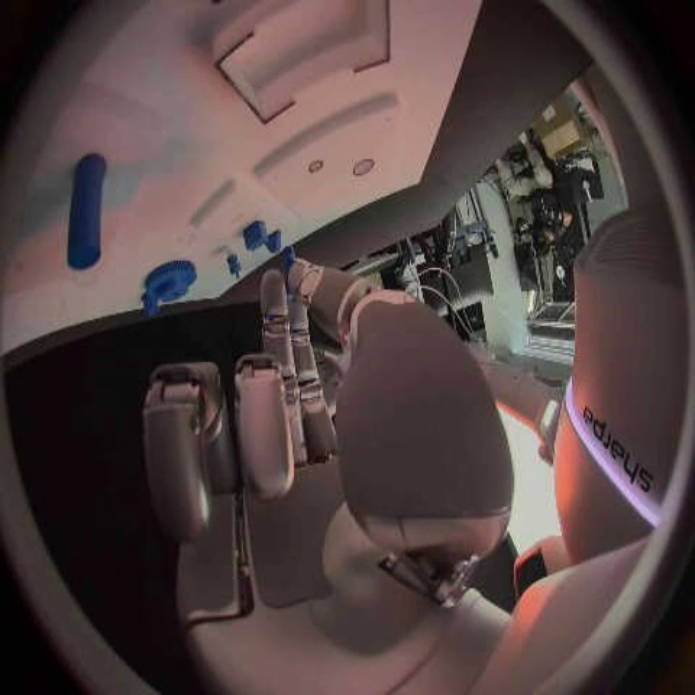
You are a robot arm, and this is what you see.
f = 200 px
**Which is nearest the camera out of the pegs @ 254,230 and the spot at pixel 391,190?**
pegs @ 254,230

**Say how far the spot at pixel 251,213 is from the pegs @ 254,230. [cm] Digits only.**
1.6

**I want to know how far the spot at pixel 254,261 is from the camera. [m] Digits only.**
0.276

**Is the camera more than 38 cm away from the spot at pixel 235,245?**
No.

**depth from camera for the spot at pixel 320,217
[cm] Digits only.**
23.5

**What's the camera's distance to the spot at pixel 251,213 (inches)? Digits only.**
6.1

